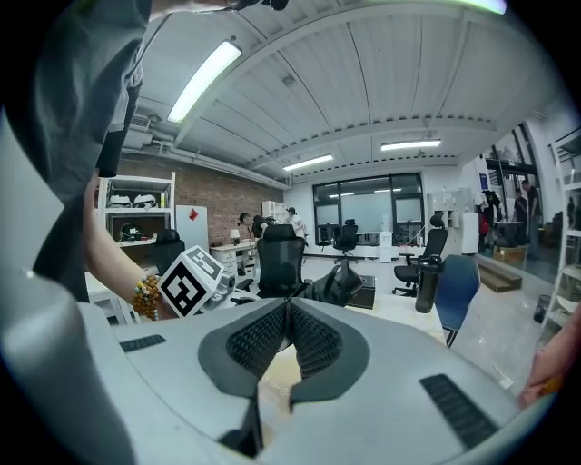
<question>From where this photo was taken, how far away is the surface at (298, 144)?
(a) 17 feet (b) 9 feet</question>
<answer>(b) 9 feet</answer>
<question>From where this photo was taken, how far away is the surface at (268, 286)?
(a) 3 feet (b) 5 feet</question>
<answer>(b) 5 feet</answer>
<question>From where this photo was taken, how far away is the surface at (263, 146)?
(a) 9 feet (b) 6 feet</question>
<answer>(a) 9 feet</answer>
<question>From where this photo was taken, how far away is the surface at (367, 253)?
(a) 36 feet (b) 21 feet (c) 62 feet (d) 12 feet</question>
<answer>(d) 12 feet</answer>
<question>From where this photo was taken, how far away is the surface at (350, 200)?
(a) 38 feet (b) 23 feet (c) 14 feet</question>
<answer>(c) 14 feet</answer>
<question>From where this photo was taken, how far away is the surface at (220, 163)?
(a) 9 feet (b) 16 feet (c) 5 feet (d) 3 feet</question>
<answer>(a) 9 feet</answer>
